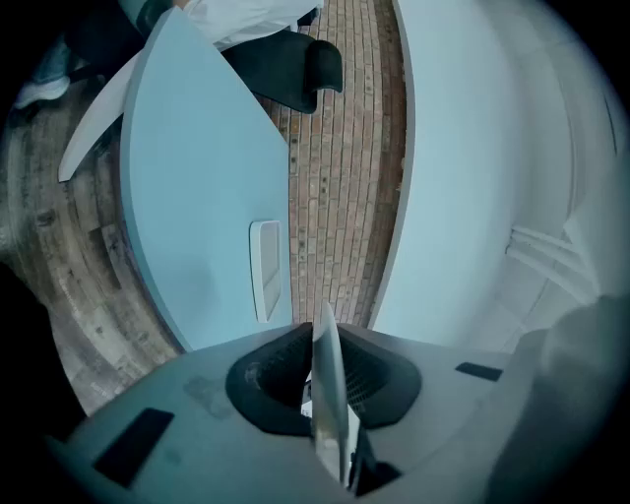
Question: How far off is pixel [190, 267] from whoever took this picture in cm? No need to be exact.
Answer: 18

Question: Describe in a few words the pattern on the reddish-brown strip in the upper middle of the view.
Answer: Narrow bricks in rows

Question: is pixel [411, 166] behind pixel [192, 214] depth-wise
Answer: yes

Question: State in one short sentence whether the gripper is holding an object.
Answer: I can't tell for sure whether the gripper is holding anything.

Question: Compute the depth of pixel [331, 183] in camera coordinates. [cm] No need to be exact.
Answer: 82

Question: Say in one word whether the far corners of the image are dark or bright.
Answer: Dark

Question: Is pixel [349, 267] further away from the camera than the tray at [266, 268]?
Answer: yes

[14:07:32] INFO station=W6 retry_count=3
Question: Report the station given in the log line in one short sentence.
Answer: The station is W6.

